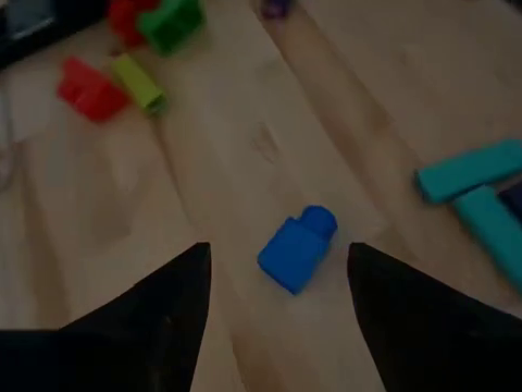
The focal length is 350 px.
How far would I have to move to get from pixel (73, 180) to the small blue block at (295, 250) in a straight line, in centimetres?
22.0 centimetres.

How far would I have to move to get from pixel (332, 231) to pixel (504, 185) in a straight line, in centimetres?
12.8 centimetres.

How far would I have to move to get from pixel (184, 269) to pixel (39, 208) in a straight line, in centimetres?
29.3 centimetres.

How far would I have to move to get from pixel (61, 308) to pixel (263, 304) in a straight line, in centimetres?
16.2 centimetres.

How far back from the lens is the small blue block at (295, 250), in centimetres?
23.4 centimetres.

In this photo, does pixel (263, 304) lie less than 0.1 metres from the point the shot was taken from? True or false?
False.

